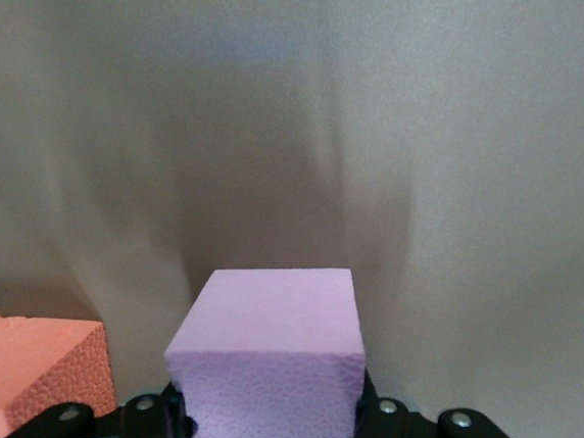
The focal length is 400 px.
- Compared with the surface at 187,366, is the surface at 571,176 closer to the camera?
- No.
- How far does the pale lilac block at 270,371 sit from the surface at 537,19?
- 5.8 inches.
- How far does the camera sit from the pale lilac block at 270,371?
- 4.5 inches.
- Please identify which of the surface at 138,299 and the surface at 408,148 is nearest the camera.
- The surface at 408,148.
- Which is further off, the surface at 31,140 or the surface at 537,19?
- The surface at 31,140.
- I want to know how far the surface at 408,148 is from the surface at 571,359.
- 4.7 inches.
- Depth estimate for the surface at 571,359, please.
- 6.6 inches.
